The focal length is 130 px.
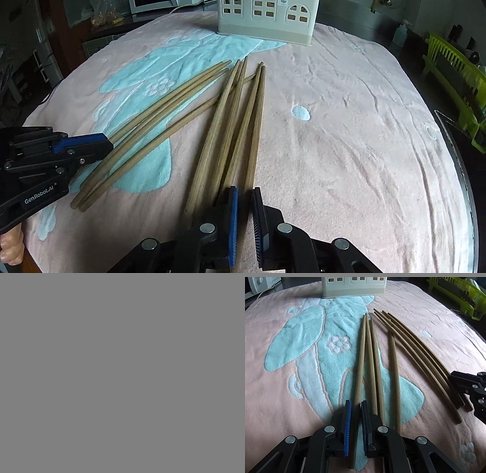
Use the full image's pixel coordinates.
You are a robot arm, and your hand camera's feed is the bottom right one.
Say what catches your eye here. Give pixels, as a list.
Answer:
- green dish rack [461,290]
- white microwave [246,286]

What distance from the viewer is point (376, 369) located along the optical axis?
0.524ft

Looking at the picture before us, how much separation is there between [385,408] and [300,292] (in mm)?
448

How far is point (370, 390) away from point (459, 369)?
168mm

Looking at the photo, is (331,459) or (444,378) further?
(444,378)

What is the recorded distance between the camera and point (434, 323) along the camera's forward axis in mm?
262

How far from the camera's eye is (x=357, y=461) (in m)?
0.10

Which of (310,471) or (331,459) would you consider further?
(331,459)

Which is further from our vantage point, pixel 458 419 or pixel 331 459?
pixel 458 419

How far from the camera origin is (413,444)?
6.6 cm

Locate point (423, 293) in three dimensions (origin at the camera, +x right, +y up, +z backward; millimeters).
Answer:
(272, 365, -446)

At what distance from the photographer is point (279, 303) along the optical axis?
27.6cm

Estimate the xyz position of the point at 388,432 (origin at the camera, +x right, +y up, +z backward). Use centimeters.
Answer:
(1.5, -3.6, -7.4)

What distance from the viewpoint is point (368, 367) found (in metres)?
0.16

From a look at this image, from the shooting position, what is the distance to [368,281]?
0.28 meters

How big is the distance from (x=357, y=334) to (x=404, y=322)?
0.11 m

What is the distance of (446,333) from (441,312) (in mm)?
146

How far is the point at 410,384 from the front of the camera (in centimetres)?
15.4
